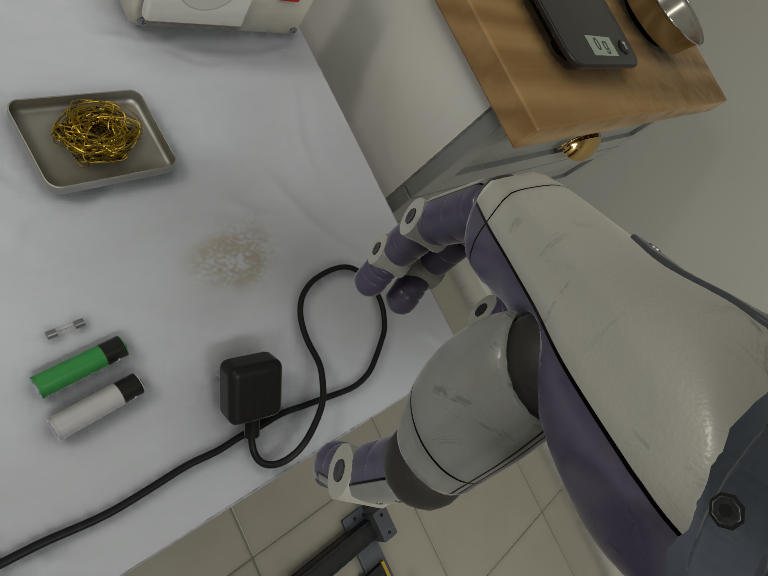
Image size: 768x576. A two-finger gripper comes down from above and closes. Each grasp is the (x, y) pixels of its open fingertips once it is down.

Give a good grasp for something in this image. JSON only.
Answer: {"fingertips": [[25, 439], [156, 375]]}

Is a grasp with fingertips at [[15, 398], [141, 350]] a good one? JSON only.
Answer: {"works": true}

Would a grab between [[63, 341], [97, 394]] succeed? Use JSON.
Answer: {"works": false, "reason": "blocked"}

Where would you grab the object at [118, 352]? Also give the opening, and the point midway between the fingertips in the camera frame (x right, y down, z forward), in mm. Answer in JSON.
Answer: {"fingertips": [[3, 401], [144, 338]], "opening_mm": 77, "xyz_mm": [-178, 47, 286]}

